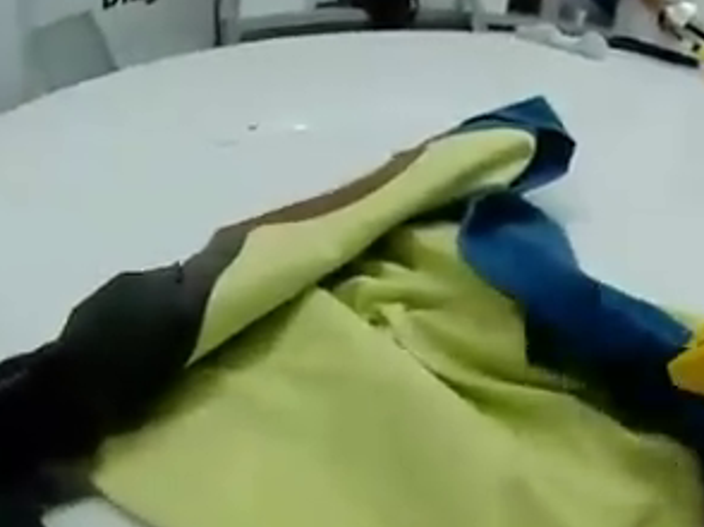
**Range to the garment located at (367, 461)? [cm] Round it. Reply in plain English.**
In this image, the depth of the garment located at (367, 461) is roughly 15 cm.

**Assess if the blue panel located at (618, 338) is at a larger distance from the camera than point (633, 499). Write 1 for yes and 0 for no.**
1

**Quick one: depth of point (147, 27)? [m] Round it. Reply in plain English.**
Point (147, 27) is at a depth of 2.19 m.

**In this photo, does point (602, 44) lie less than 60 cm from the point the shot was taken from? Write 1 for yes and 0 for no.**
0

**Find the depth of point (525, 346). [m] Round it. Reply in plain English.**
Along the camera's viewing axis, point (525, 346) is 0.18 m out.

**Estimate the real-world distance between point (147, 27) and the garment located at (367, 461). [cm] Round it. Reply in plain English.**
A straight line from point (147, 27) to the garment located at (367, 461) would be 263 cm long.

